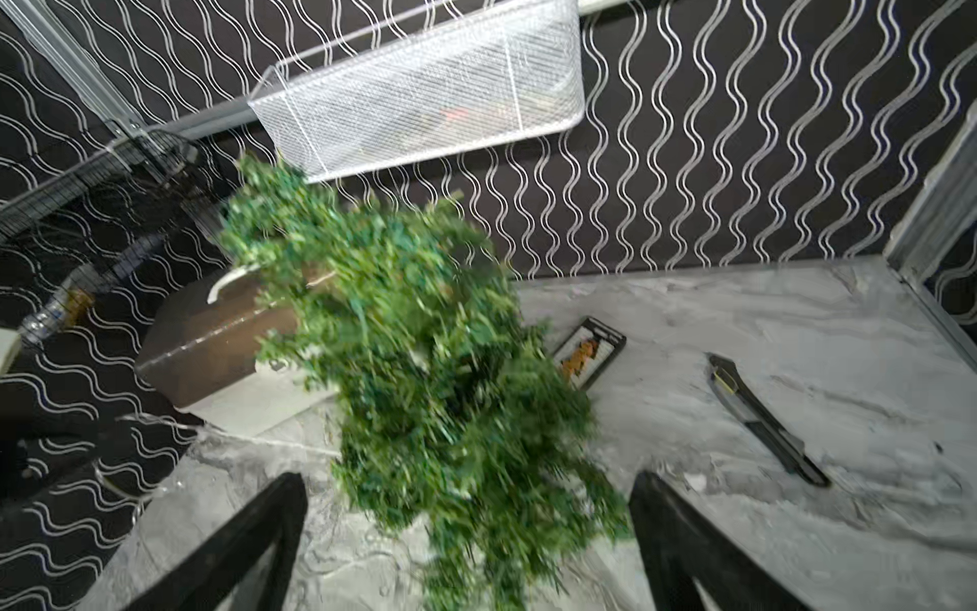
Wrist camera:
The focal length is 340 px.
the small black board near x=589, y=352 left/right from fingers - Right 7 in.
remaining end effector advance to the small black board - 14 in.
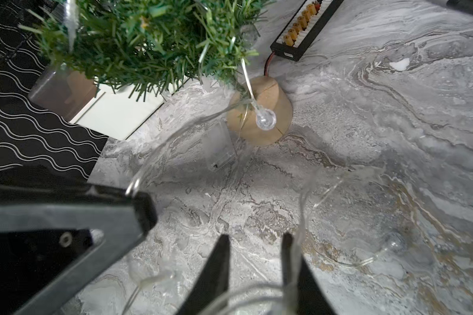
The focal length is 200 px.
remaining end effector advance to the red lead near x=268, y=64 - 14 in.
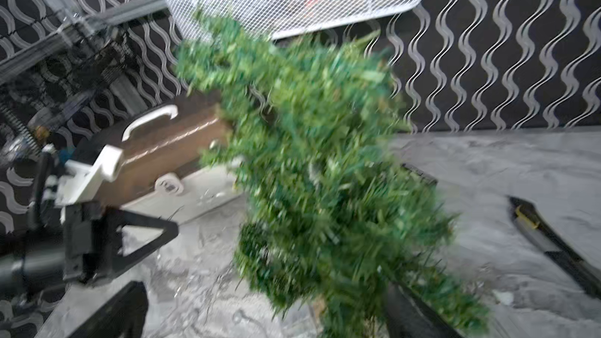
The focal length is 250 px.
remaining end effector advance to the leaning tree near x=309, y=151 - 4 in.
